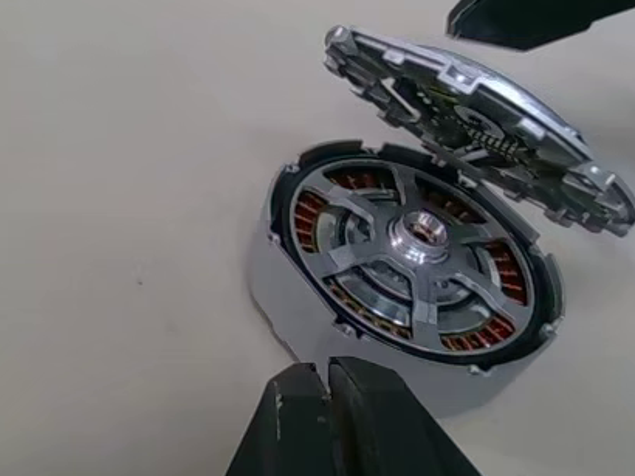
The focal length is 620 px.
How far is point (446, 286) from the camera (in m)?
0.173
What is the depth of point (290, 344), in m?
0.172
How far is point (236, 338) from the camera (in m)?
0.181
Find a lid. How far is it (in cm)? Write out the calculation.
Pixel: (477, 120)
Edge pixels: (340, 27), (630, 226)
Apparent span = √((630 - 340)² + (226 - 27)²) = 352 px
Real span ≈ 9.2 cm
Depth = focal length × real span / apparent span = 620 × 9.2 / 352 = 16.2 cm
